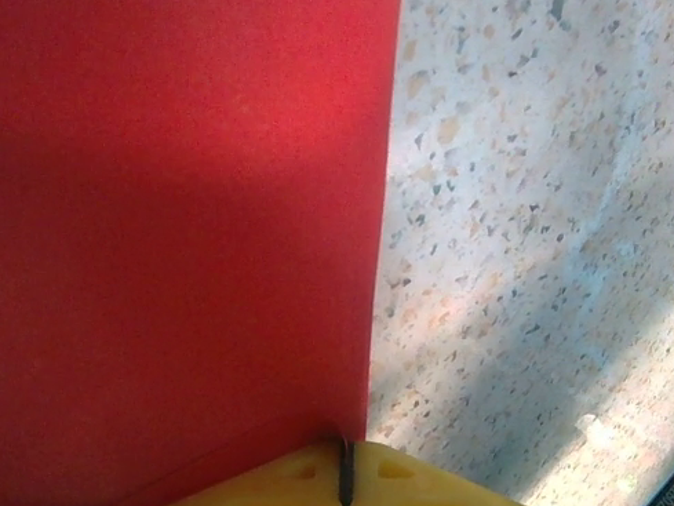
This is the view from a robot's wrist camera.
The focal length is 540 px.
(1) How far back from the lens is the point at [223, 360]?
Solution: 69 millimeters
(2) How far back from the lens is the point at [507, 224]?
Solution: 99 millimeters
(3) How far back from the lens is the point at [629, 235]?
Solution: 136 millimeters
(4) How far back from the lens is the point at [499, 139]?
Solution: 88 millimeters
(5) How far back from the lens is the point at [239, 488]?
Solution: 71 millimeters
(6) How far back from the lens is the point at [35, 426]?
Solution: 57 millimeters
